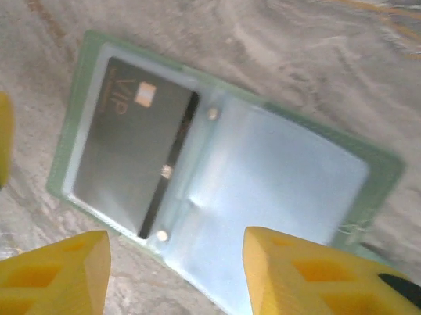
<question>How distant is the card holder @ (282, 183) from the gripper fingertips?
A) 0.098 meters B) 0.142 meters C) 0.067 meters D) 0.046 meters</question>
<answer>C) 0.067 meters</answer>
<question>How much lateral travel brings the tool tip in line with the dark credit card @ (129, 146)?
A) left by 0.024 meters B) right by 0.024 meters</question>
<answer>A) left by 0.024 meters</answer>
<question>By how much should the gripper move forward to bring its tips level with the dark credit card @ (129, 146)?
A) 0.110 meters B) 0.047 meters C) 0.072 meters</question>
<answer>C) 0.072 meters</answer>
